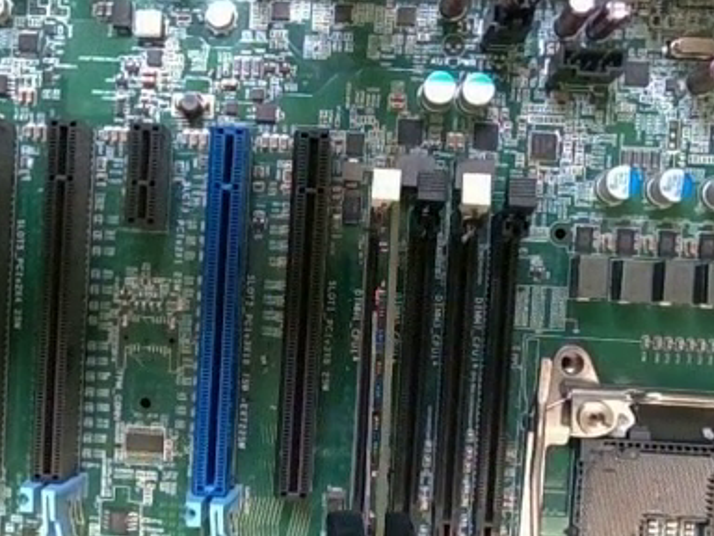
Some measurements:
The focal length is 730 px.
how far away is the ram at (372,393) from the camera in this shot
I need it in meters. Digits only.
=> 0.184
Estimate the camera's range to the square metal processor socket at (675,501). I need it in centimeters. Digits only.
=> 18.3
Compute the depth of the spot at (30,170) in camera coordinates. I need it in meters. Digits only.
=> 0.186
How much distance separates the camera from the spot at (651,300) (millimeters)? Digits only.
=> 183
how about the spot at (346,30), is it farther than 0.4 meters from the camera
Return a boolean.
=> false
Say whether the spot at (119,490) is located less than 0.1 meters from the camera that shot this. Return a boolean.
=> false
